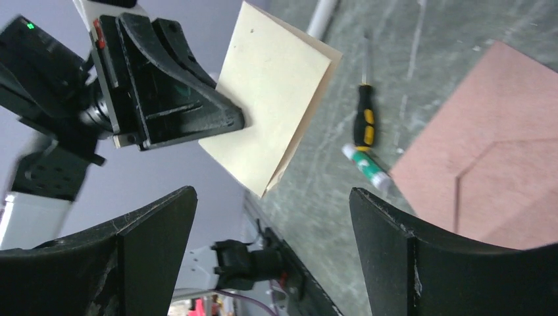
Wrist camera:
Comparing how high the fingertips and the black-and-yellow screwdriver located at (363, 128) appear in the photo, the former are lower.
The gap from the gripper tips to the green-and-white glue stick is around 21 cm.
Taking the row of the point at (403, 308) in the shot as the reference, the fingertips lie above it.
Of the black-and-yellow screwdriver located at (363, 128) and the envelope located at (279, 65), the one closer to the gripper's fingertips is the envelope.
